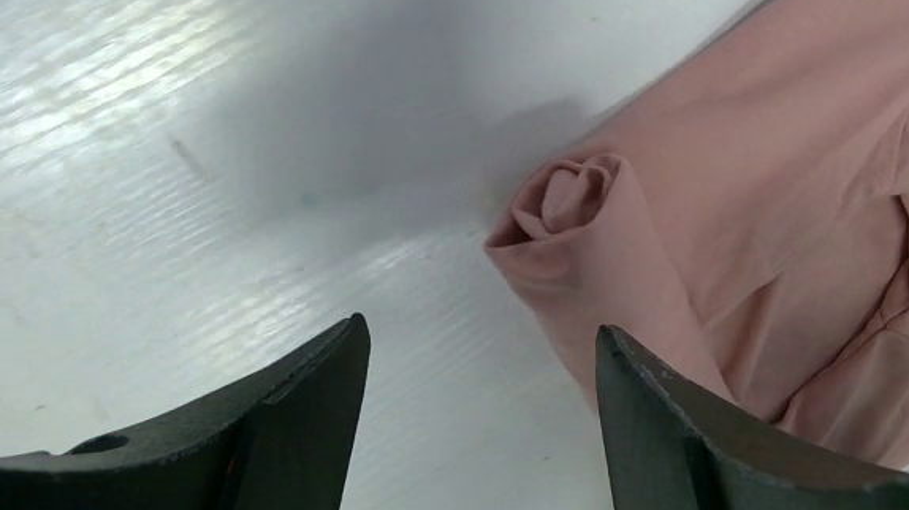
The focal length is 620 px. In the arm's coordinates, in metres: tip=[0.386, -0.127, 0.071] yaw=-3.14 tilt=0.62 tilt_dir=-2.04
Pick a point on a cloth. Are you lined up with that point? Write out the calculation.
Cloth: pixel (789, 217)
Going straight down, the gripper lands at: (431, 258)
Gap right in the picture ≈ 0.138 m
Gap up in the picture ≈ 0.005 m
Picture right, in the arm's axes = (cos(yaw), sin(yaw)) = (cos(-3.14), sin(-3.14)) = (-1.000, -0.002)
Picture up, in the arm's axes = (-sin(yaw), cos(yaw)) = (0.002, -1.000)
Move = gap right × picture right + gap up × picture up = 0.138 × (-1.000, -0.002) + 0.005 × (0.002, -1.000) = (-0.138, -0.005) m
Goal = tip + move = (0.386, -0.127) + (-0.138, -0.005) = (0.248, -0.132) m
Length of the move = √((-0.138)² + (-0.005)²) = 0.138 m
Lined up (within 0.02 m)? 0.138 ≥ 0.02, so no
